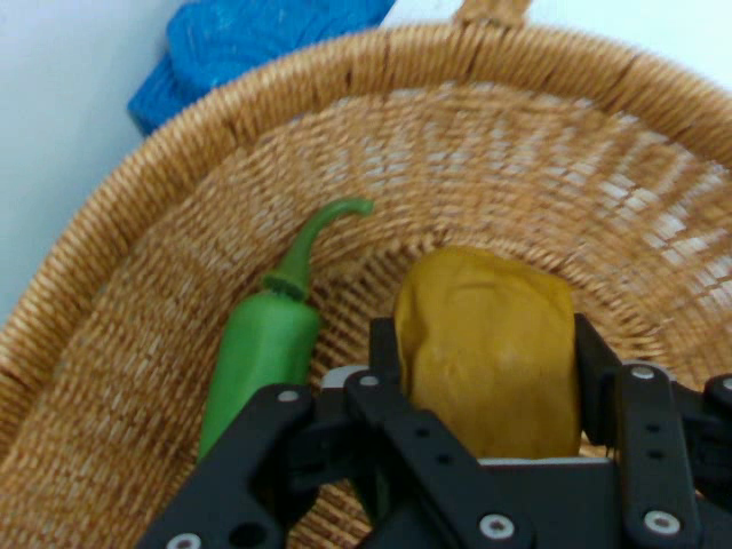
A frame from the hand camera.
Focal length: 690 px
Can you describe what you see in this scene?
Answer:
I'm looking down into a round, tan woven basket, with my black gripper around a lumpy, mustard-yellow object. A green pepper with a curved stem lies to the left of it in the basket. Outside the basket, something bright blue and crinkled sits on a pale surface.
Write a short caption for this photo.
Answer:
A black gripper holds a mustard-yellow object over a woven basket with a green pepper in it.
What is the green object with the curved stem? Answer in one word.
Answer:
Pepper
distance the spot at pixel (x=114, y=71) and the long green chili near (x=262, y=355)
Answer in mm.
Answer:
258
